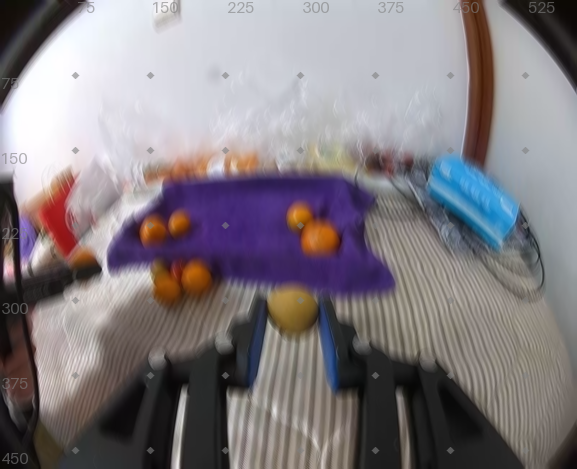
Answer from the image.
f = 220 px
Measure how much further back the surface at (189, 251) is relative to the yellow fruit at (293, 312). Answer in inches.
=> 5.0 inches
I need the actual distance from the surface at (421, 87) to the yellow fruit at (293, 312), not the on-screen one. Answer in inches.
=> 22.6 inches
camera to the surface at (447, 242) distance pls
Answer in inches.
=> 9.9 inches
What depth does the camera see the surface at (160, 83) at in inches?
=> 15.8 inches
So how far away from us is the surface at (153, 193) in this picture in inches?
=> 17.6 inches
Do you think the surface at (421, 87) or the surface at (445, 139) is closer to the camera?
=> the surface at (421, 87)
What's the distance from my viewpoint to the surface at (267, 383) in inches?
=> 6.1 inches
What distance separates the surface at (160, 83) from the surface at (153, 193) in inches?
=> 12.5 inches
